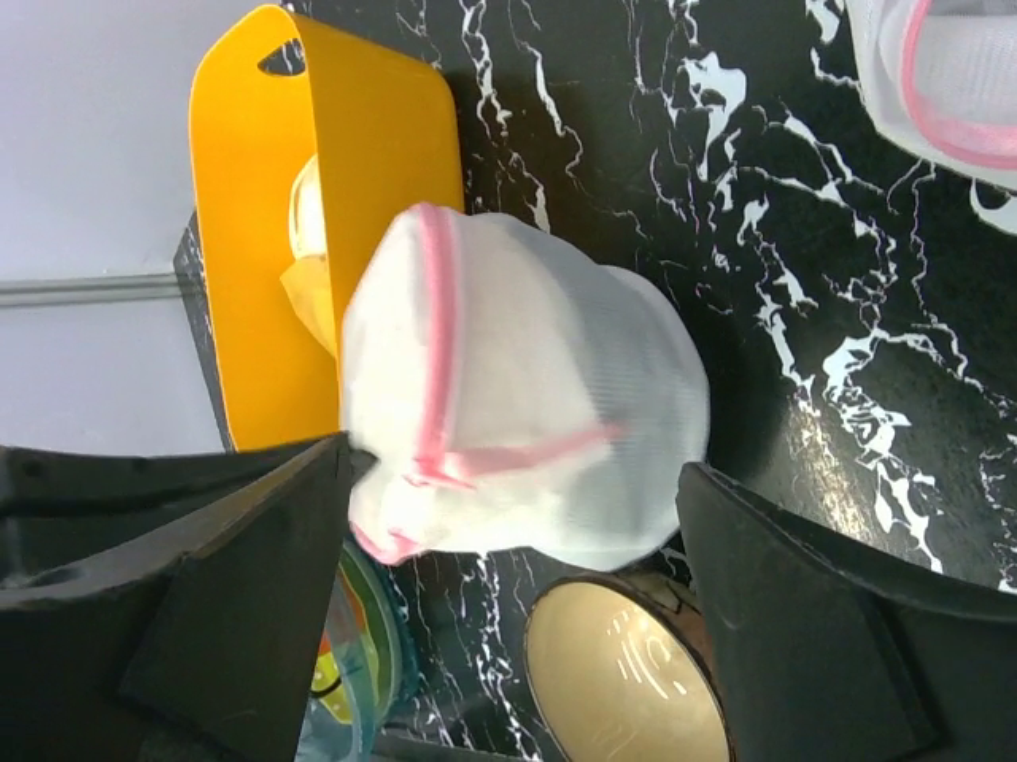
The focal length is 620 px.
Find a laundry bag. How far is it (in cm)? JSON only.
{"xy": [525, 413], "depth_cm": 23.0}
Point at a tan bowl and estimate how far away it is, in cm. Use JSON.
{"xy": [628, 677], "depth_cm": 36.4}
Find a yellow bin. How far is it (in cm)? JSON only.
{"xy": [340, 205], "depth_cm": 34.8}
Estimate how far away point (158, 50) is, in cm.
59.1
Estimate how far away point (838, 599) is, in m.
0.070
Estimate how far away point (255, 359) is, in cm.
52.2
